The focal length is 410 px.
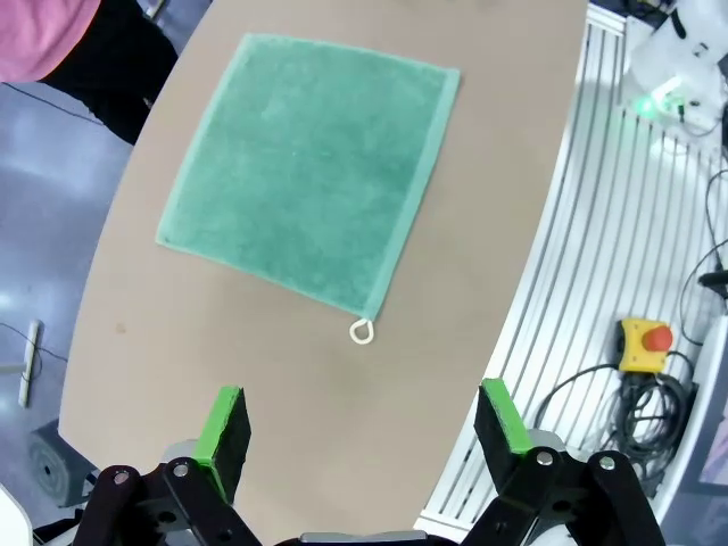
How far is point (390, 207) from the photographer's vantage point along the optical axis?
1.638 feet

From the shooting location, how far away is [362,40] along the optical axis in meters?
0.519

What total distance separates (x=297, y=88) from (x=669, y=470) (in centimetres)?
84.5

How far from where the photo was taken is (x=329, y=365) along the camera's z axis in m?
0.500

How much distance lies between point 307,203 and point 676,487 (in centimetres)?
73.6

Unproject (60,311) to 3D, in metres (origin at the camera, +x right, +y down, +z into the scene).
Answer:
(-1.438, 0.144, 1.594)

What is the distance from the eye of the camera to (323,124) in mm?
518

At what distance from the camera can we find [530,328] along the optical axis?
0.598 metres

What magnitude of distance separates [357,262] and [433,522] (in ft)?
1.486

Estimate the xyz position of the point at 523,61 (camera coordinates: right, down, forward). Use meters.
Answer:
(0.223, -0.303, 0.485)

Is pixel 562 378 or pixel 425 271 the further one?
pixel 562 378

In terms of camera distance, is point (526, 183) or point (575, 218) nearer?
point (526, 183)

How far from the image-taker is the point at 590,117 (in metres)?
0.599

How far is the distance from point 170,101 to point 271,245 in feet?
0.997

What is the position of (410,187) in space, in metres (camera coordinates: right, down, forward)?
(0.058, -0.115, 0.497)

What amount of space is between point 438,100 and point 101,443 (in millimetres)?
728

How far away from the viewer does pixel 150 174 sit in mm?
555

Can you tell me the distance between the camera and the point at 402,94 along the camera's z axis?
1.657 feet

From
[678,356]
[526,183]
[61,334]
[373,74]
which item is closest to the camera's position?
[526,183]

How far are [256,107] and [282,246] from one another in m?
0.207

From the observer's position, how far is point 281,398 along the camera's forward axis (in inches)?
19.93

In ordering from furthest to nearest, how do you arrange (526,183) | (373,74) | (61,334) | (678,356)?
(61,334) → (678,356) → (373,74) → (526,183)

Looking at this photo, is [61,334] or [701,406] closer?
[701,406]
